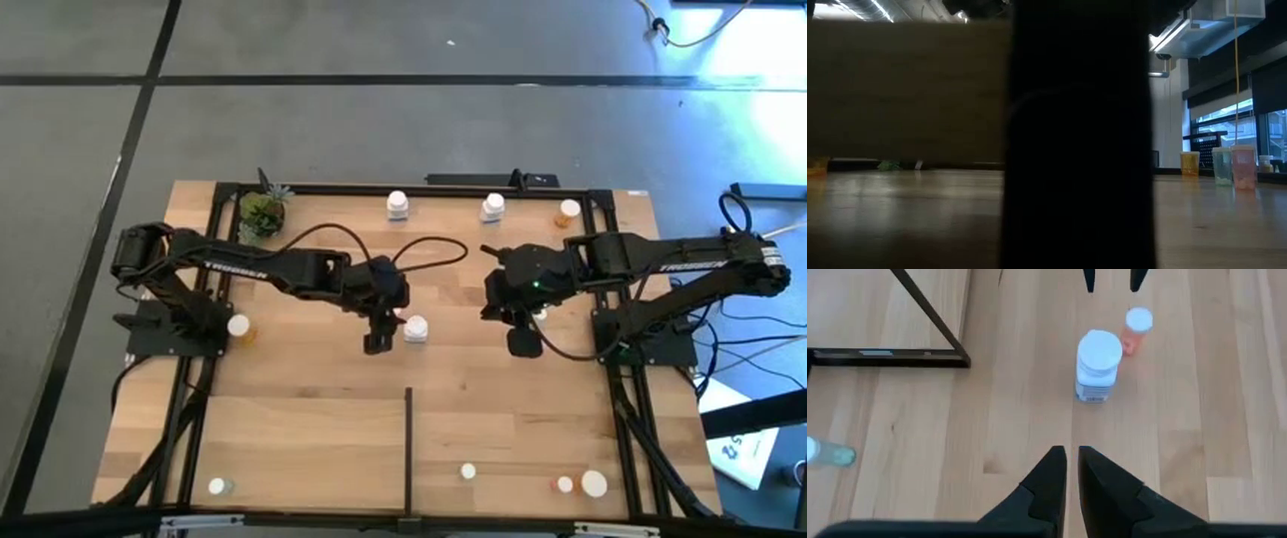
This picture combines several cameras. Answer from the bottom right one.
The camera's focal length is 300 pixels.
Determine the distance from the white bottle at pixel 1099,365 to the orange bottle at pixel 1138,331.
The 3D distance between the white bottle at pixel 1099,365 and the orange bottle at pixel 1138,331 comes to 6.5 cm.
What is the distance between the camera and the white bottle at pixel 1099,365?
Relative to the camera, the white bottle at pixel 1099,365 sits at a depth of 26.6 cm.
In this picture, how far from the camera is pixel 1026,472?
Pixel 1026,472 lies at roughly 32.4 cm from the camera.
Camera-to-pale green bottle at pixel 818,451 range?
The range from the camera to the pale green bottle at pixel 818,451 is 28.1 cm.
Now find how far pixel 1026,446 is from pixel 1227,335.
In the real scene, pixel 1227,335 and pixel 1026,446 are separated by 26.9 cm, point to point.
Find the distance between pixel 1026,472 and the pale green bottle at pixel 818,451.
The pale green bottle at pixel 818,451 lies at a distance from pixel 1026,472 of about 20.2 cm.
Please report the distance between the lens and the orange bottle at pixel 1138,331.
From where the picture was taken, the orange bottle at pixel 1138,331 is about 29.7 cm away.
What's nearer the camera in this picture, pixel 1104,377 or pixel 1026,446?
Between pixel 1104,377 and pixel 1026,446, the lens is nearest to pixel 1104,377.
